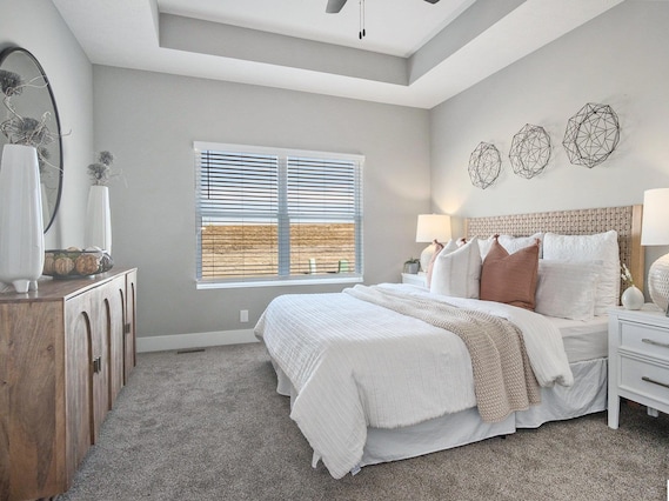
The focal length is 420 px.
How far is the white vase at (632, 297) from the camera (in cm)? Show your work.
Edges: (633, 285), (633, 310)
True span ≈ 14.4 cm
Apparent span = 310 - 285 = 25 px
Distance from the camera = focal length × true span / apparent span = 420 × 14.4 / 25 = 241.9 cm
